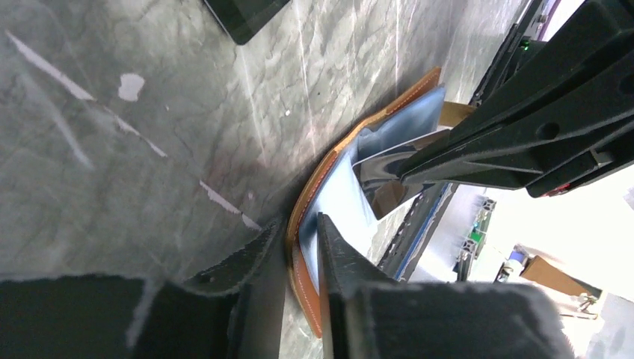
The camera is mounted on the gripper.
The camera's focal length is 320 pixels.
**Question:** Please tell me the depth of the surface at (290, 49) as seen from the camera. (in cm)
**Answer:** 11.9 cm or so.

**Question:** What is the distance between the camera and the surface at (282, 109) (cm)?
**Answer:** The surface at (282, 109) sits about 12.7 cm away.

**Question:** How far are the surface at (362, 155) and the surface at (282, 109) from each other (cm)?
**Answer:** I get 7.0 cm.

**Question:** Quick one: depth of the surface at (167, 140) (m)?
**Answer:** Estimated at 0.094 m.

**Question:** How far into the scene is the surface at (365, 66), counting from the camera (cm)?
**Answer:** Depth: 16.2 cm.

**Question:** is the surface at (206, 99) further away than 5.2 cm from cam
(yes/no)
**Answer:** yes

